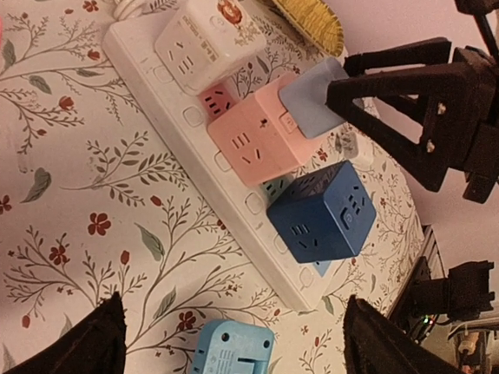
If the image is revealed gradually from the bottom up, which of the pink cube @ (259, 137) or the dark blue cube socket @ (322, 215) appears first?
Answer: the dark blue cube socket
If the gripper was sweeping rightward in the camera view to line up with the dark blue cube socket and stopped now, which describes its error, overshot or stopped short?
Answer: stopped short
